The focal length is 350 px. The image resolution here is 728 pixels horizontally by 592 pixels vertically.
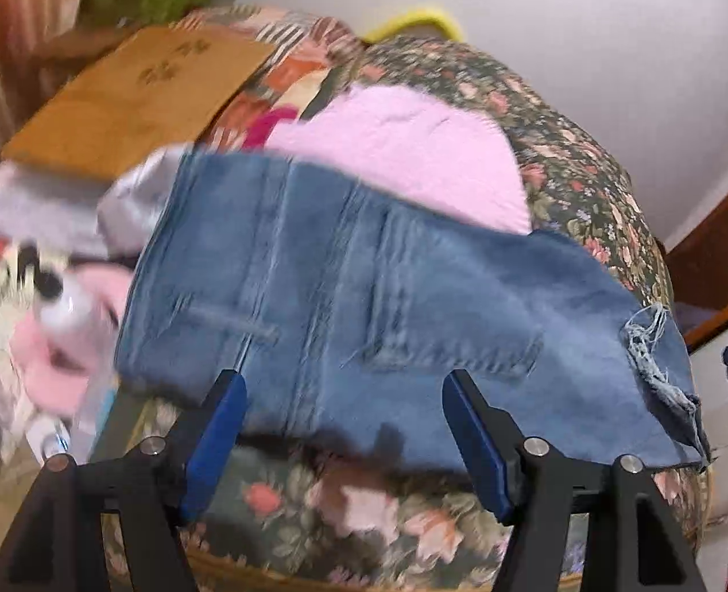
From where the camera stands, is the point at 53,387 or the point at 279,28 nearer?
the point at 53,387

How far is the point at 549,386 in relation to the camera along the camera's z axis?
8.16 inches

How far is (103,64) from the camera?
0.425m

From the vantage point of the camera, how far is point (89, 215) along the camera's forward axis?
1.184 ft

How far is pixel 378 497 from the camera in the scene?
0.187 meters

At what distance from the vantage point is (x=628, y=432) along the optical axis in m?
0.195

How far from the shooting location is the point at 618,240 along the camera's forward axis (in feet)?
1.499

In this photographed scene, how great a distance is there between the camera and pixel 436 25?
1162 mm

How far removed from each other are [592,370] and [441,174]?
24.4 cm

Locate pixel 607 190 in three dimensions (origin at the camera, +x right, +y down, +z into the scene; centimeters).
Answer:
(43.5, -18.2, 49.5)

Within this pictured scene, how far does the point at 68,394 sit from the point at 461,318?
1.277ft

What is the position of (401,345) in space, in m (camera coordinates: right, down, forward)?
(0.021, 0.027, 0.194)

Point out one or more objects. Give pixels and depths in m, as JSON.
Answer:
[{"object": "jeans", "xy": [344, 289], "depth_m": 0.199}]

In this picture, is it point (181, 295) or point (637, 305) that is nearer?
point (181, 295)

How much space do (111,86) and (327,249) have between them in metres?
0.553

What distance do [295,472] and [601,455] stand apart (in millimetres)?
202

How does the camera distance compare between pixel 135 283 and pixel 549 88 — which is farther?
pixel 549 88

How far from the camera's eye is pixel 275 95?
0.665 metres
